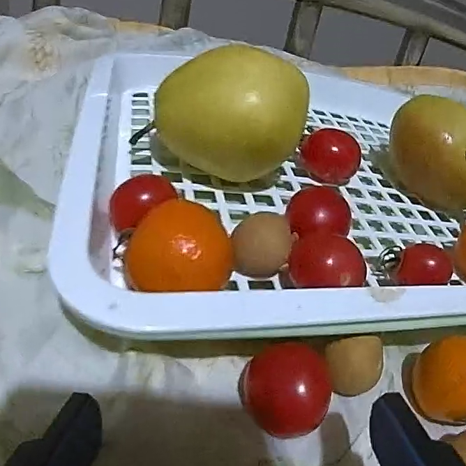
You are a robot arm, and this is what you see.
In terms of the image's left and right, which way does the white slotted tray seen at <87, 277> go to reach the tomato seen at <284, 384>? Right.
Does the tomato seen at <284, 384> measure narrower than 0.01 m? Answer yes or no. No.
